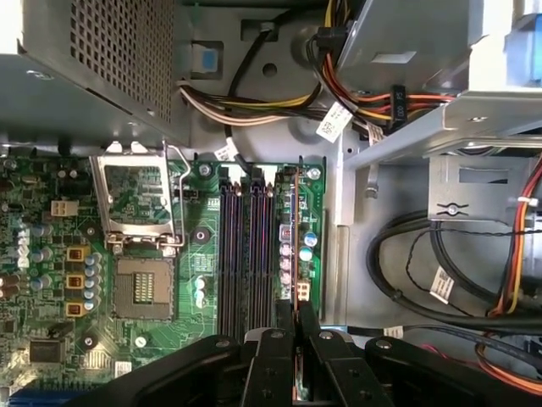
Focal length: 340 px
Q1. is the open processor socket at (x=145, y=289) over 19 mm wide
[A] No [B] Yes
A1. [B] Yes

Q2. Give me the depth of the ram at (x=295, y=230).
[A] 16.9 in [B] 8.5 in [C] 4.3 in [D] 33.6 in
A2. [B] 8.5 in

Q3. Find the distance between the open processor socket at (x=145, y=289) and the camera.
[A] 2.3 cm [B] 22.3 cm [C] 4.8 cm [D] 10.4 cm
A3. [B] 22.3 cm

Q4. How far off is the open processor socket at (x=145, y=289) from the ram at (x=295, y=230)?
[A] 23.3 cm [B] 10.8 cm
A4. [B] 10.8 cm

